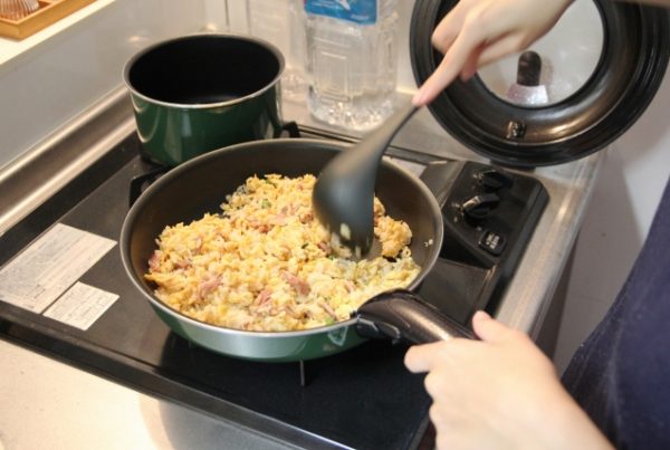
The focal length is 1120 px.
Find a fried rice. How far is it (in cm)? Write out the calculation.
Location: (273, 261)
Opposite edges: (150, 264), (411, 259)
Apparent size = √((411 − 150)² + (264 − 259)²) = 261 px
Real size ≈ 22.0 cm
Distance from the camera = focal length × real size / apparent size = 1120 × 22.0 / 261 = 94.4 cm
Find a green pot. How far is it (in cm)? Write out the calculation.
Location: (204, 94)
Opposite edges: (134, 109), (279, 77)
Apparent size = √((279 − 134)² + (109 − 77)²) = 148 px
Real size ≈ 14.4 cm
Distance from the camera = focal length × real size / apparent size = 1120 × 14.4 / 148 = 109.0 cm
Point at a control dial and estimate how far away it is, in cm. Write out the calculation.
Location: (493, 179)
Opposite edges: (474, 175), (513, 183)
Apparent size = √((513 − 474)² + (183 − 175)²) = 40 px
Real size ≈ 3.7 cm
Distance from the camera = focal length × real size / apparent size = 1120 × 3.7 / 40 = 103.6 cm
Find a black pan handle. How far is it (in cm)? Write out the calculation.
Location: (407, 319)
Opposite edges: (356, 312), (474, 334)
Apparent size = √((474 − 356)² + (334 − 312)²) = 120 px
Real size ≈ 8.4 cm
Distance from the camera = focal length × real size / apparent size = 1120 × 8.4 / 120 = 78.4 cm
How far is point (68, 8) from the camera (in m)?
1.092
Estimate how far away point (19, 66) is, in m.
1.035
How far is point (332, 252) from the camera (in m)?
0.964
